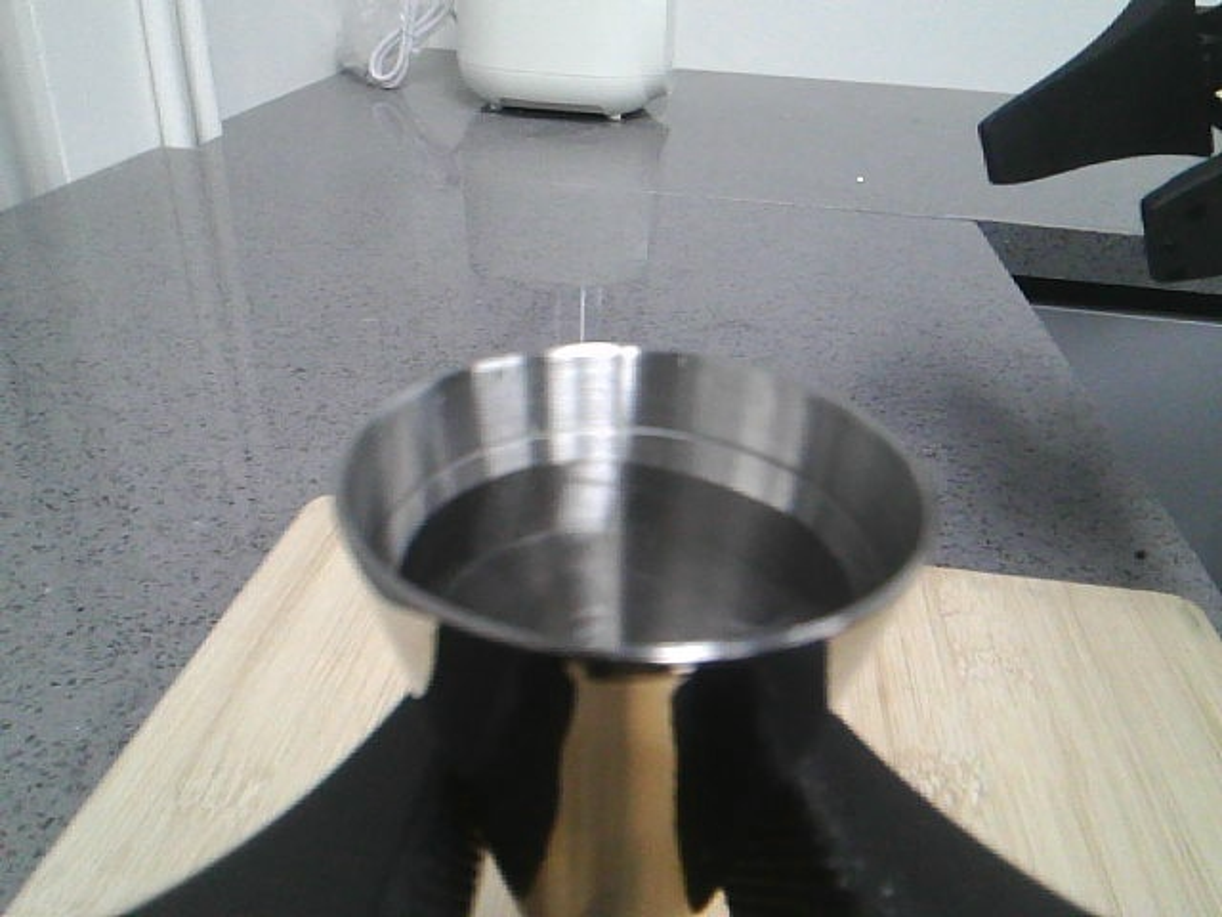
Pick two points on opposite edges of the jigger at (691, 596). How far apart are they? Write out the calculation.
Actual span ≈ 4.2 cm
Opposite edges: (422, 702), (931, 503)
Span in the image = √((931 − 422)² + (702 − 503)²) = 547 px
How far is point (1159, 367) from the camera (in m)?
0.725
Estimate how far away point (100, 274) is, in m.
0.505
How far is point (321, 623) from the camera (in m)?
0.258
